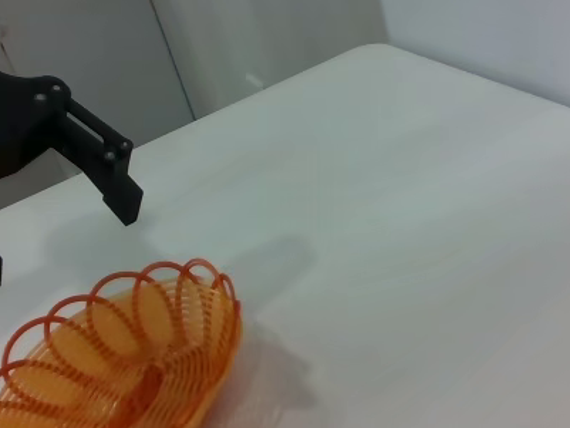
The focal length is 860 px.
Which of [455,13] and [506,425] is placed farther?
[455,13]

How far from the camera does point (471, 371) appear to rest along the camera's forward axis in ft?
1.504

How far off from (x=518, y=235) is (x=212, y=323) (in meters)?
0.203

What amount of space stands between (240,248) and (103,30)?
1305 millimetres

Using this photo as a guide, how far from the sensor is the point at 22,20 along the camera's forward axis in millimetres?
1727

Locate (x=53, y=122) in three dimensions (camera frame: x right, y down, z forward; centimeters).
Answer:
(-10.8, -4.2, 40.0)

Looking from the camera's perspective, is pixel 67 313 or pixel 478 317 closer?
pixel 478 317

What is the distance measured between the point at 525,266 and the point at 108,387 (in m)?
0.258

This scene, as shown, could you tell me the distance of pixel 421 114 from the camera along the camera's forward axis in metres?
0.725

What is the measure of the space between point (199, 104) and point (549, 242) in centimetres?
146.3

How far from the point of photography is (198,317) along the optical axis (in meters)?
0.515

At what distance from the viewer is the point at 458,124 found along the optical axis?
69.5 centimetres

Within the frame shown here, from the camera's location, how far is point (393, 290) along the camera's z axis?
534 millimetres

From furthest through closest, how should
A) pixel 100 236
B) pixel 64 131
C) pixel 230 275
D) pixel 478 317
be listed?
pixel 100 236 > pixel 230 275 > pixel 478 317 > pixel 64 131

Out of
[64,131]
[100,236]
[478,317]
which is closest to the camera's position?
[64,131]

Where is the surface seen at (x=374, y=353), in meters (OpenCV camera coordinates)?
(0.051, 0.079, 0.489)

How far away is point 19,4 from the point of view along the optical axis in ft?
5.618

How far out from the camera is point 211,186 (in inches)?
27.94

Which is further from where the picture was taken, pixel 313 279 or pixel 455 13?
pixel 455 13

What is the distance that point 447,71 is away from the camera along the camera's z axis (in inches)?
30.90

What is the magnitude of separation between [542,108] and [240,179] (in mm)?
245

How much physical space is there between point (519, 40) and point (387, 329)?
0.982 ft

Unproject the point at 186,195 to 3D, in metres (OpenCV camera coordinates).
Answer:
(-0.081, -0.015, 0.707)
